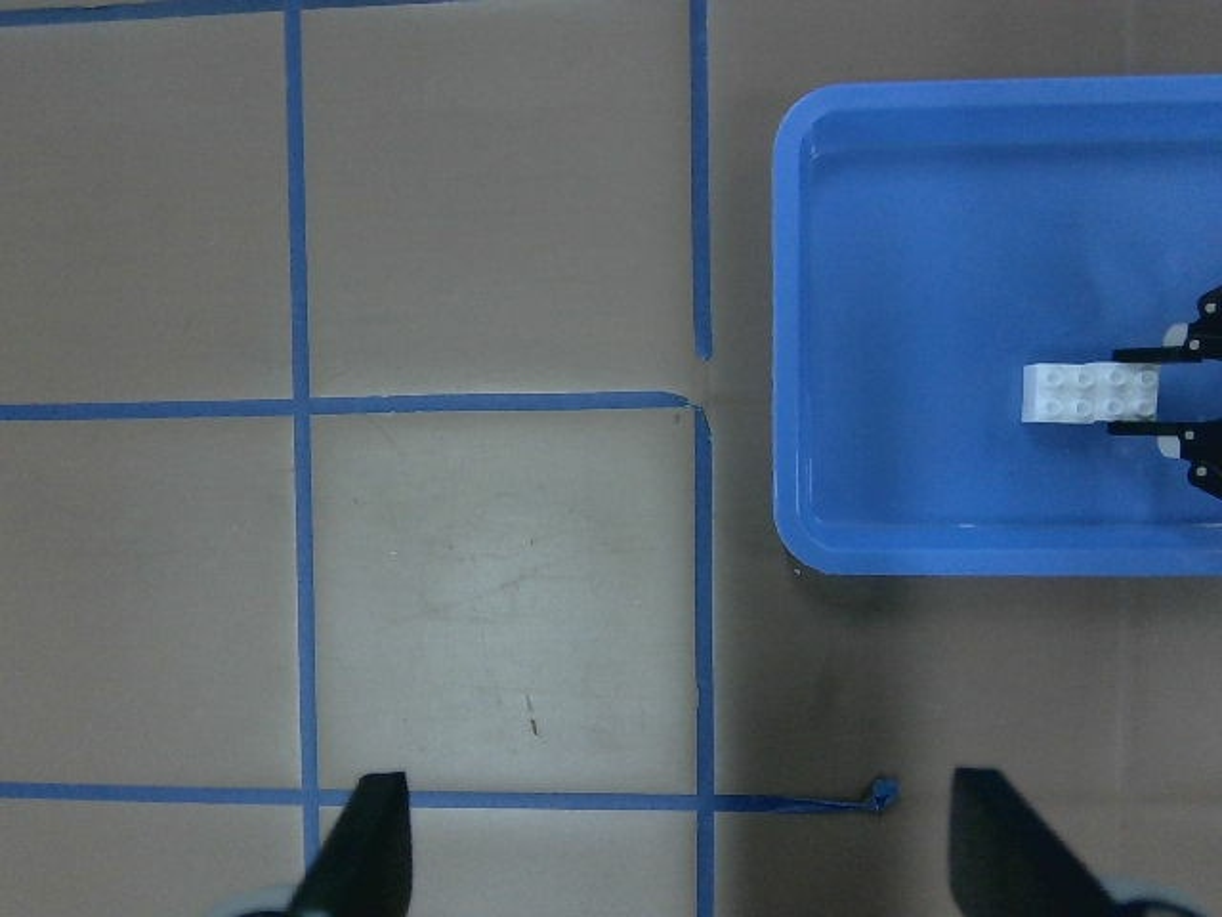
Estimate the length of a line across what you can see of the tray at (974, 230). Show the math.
True size ≈ 26.2 cm
Edge pixels: (997, 83), (997, 572)
Apparent size = 572 − 83 = 489 px
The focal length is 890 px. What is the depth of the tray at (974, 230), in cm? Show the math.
Distance = focal length × true size ÷ apparent size = 890 × 26.2 ÷ 489 = 47.7 cm
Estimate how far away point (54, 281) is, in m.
0.544
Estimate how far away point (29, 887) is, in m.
0.557
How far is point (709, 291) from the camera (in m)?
0.518
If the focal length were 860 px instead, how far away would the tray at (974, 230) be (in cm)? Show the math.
Distance = focal length × true size ÷ apparent size = 860 × 26.2 ÷ 489 = 46.1 cm
